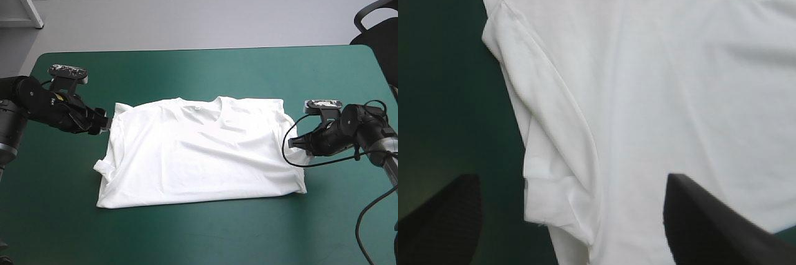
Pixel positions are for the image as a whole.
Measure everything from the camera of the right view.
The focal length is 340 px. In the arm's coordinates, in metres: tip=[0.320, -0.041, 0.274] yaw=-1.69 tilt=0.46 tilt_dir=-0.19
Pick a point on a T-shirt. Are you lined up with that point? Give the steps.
T-shirt: pixel (664, 83)
Spot straight below the gripper: (567, 163)
Error right in the image ≈ 0.094 m
Error up in the image ≈ 0.071 m
Image right, in the arm's axes = (cos(yaw), sin(yaw)) = (cos(-1.69), sin(-1.69)) = (-0.119, -0.993)
Image up, in the arm's axes = (-sin(yaw), cos(yaw)) = (0.993, -0.119)
Move = error right · image right + error up · image up = 0.094 · (-0.119, -0.993) + 0.071 · (0.993, -0.119) = (0.059, -0.102) m
New position = tip + move = (0.320, -0.041) + (0.059, -0.102) = (0.379, -0.143) m
Length of the move = √(0.059² + (-0.102)²) = 0.118 m
Lined up (within 0.02 m)? 0.118 ≥ 0.02, so no
